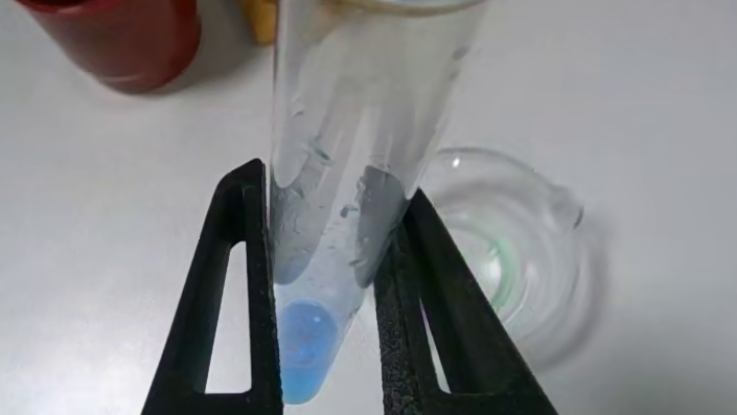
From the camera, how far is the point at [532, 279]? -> Estimated at 32.3 cm.
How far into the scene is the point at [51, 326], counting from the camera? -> That's 32.6 cm.
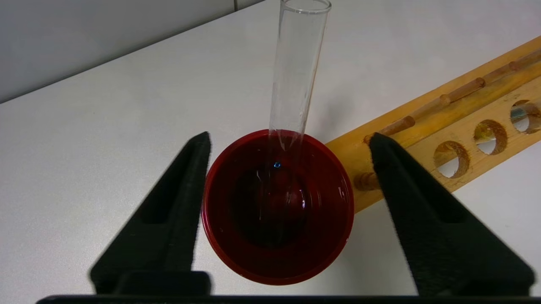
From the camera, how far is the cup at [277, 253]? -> Estimated at 16.7 cm.
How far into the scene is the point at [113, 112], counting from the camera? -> That's 24.3 cm.
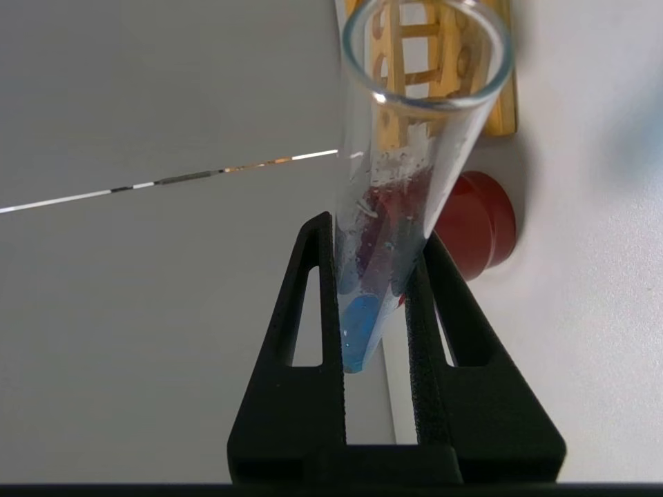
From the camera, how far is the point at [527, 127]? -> Estimated at 26.8 cm.
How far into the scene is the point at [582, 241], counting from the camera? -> That's 25.3 cm.
